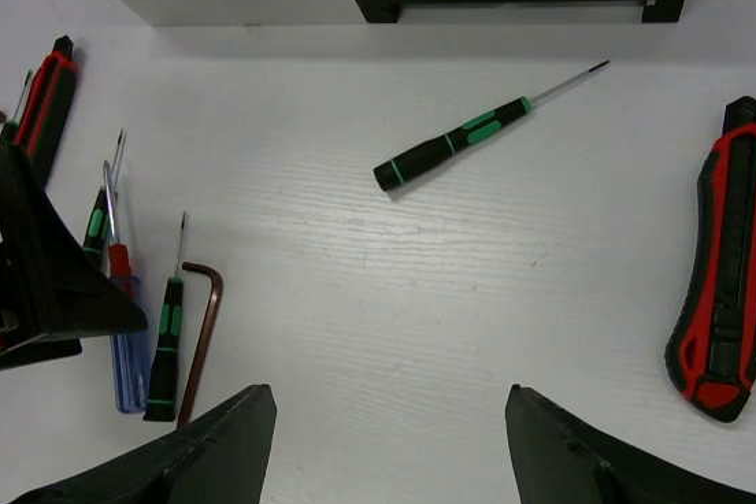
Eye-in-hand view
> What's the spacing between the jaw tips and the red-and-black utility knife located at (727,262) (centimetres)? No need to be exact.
20
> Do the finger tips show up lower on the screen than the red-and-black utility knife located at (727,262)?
yes
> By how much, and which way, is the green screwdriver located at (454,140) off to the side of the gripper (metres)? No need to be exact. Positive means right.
0.04
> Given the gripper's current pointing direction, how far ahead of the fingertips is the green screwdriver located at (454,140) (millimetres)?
204
